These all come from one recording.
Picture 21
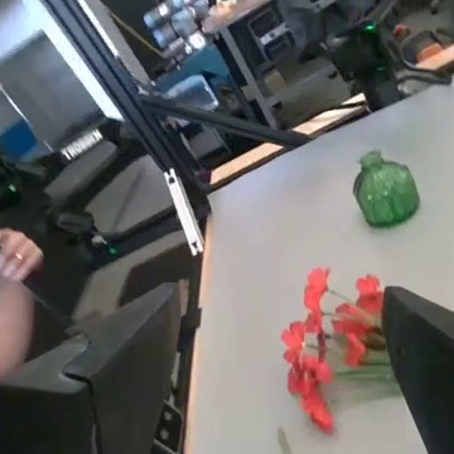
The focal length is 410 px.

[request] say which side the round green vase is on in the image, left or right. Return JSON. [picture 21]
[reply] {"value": "right"}
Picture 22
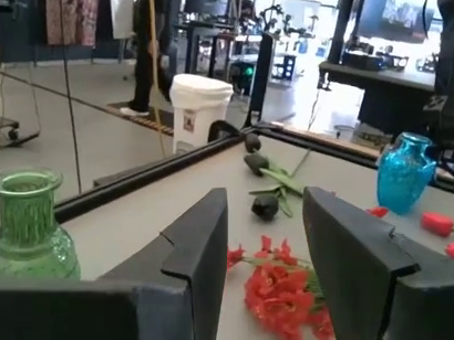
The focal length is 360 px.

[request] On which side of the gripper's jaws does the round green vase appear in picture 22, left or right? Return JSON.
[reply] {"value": "left"}
